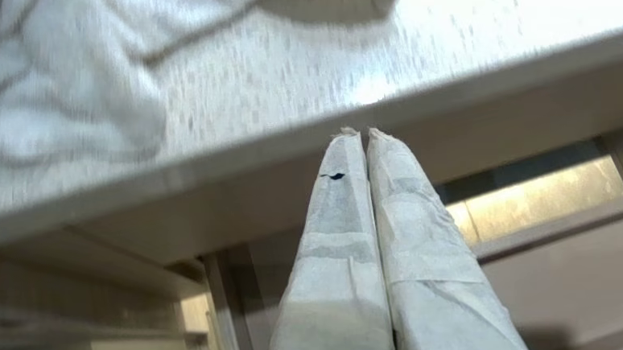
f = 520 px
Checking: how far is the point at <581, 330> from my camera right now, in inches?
30.2
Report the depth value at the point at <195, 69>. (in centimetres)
25.3
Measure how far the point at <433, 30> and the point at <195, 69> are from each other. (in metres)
0.119
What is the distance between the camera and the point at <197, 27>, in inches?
9.9
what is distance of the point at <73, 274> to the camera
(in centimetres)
47.9
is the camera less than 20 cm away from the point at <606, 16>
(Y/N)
N.
